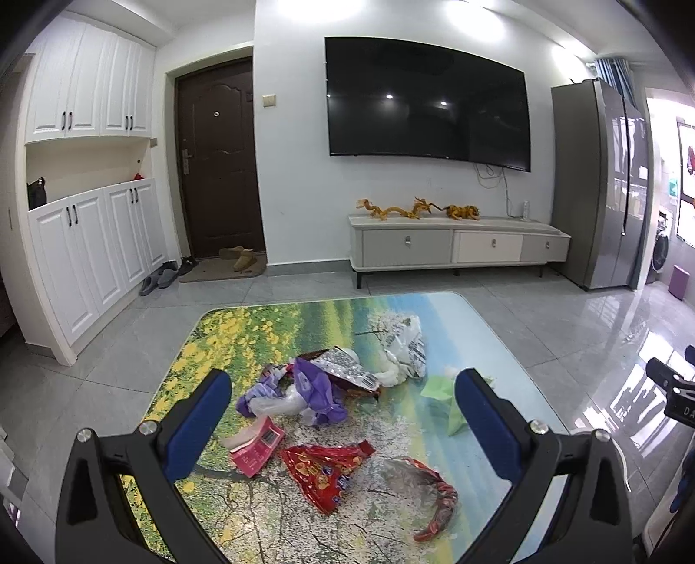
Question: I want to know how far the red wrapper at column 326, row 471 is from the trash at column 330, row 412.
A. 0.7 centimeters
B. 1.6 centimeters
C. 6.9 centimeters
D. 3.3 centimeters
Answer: C. 6.9 centimeters

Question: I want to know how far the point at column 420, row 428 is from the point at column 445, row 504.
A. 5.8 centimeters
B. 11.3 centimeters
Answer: B. 11.3 centimeters

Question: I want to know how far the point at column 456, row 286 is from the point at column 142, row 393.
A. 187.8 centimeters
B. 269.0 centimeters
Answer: A. 187.8 centimeters

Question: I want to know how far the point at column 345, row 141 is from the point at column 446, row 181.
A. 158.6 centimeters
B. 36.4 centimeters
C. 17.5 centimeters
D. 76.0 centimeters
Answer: D. 76.0 centimeters

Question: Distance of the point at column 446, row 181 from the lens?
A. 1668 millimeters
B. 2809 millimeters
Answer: A. 1668 millimeters

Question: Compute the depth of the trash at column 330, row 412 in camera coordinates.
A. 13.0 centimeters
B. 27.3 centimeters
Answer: B. 27.3 centimeters

